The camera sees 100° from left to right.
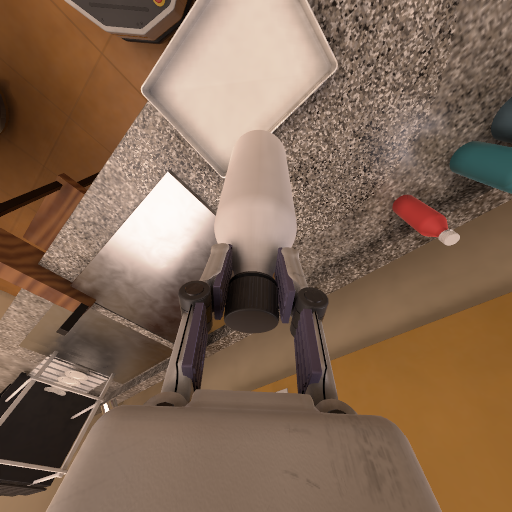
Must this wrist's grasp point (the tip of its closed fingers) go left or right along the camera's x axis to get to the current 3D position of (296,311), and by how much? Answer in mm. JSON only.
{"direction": "right", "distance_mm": 21}

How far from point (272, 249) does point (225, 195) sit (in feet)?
0.202

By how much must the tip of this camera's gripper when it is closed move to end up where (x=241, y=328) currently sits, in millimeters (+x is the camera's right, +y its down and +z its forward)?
(-7, 33, -7)

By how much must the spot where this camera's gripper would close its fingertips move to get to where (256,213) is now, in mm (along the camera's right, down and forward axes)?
(2, -40, 10)

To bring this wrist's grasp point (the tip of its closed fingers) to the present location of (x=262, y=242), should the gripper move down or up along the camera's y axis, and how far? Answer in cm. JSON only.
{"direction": "up", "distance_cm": 2.0}

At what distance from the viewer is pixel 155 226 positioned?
59.5 cm

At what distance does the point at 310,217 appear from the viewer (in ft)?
1.942

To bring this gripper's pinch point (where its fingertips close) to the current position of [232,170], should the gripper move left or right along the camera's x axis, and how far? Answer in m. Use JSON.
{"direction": "left", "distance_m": 0.020}

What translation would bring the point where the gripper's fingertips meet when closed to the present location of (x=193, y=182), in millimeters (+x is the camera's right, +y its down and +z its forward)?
(-156, -196, 402)

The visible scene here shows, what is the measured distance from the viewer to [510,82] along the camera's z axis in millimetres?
418

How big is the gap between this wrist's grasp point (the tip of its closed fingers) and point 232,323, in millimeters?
33

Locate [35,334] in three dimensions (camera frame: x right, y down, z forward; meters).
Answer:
(-0.932, 0.332, 0.905)

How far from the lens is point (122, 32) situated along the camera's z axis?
0.839 m

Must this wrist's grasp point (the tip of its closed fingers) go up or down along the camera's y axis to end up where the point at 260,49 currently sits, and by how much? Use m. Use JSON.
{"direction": "up", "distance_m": 0.388}

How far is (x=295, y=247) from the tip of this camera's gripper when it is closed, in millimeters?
531

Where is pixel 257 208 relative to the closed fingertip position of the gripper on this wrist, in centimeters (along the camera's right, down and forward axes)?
(0.2, -4.4, 1.1)

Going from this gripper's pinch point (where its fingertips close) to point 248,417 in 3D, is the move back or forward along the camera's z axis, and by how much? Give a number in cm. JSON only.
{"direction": "back", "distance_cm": 8.8}

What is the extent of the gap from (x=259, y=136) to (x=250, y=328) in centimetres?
19.9

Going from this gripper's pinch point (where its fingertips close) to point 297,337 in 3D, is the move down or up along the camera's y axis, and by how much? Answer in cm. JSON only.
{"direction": "down", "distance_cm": 2.7}

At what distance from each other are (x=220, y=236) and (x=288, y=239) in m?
0.051
